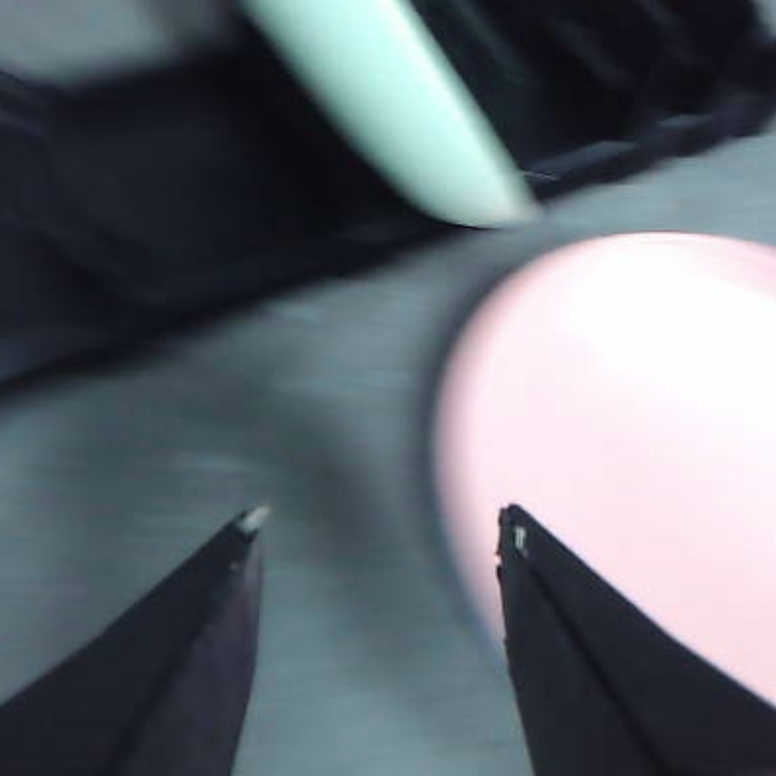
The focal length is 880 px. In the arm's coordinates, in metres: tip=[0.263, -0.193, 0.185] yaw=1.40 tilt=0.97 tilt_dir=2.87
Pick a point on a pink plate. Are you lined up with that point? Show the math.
Pink plate: pixel (755, 449)
Going straight down, the gripper lands at: (307, 750)
Offset right in the image ≈ 0.155 m
Offset up in the image ≈ 0.099 m
Image right, in the arm's axes = (cos(yaw), sin(yaw)) = (cos(1.40), sin(1.40)) = (0.170, 0.985)
Image up, in the arm's axes = (-sin(yaw), cos(yaw)) = (-0.985, 0.170)
Move = offset right × image right + offset up × image up = 0.155 × (0.170, 0.985) + 0.099 × (-0.985, 0.170) = (-0.071, 0.170) m
New position = tip + move = (0.263, -0.193) + (-0.071, 0.170) = (0.192, -0.023) m
Length of the move = √((-0.071)² + 0.170²) = 0.184 m
Lined up (within 0.02 m)? 0.184 ≥ 0.02, so no
